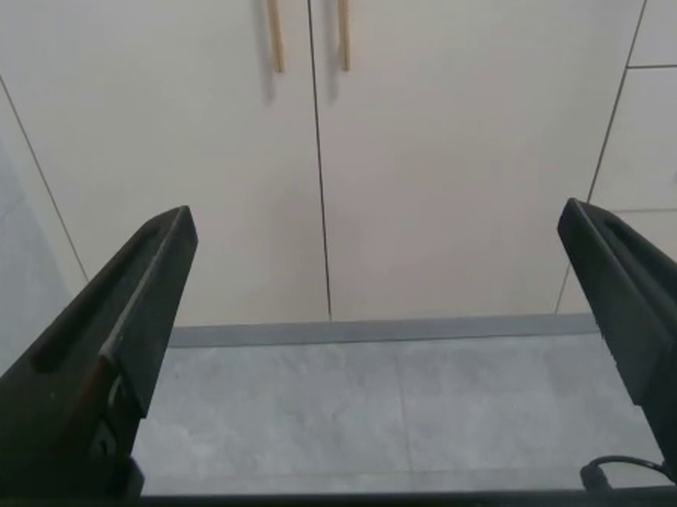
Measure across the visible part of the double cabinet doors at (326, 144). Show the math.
Actual size ≈ 82.3 cm
Edges: (30, 144), (602, 144)
Size in the image = 602 − 30 = 572 px
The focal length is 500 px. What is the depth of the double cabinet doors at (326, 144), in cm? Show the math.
Depth = focal length × actual size ÷ size in the image = 500 × 82.3 ÷ 572 = 71.9 cm
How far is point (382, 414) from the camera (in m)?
0.927
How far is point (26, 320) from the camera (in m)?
0.728
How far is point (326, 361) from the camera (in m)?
1.015
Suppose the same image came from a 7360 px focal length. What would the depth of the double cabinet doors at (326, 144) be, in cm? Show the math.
Depth = focal length × actual size ÷ size in the image = 7360 × 82.3 ÷ 572 = 1059.0 cm
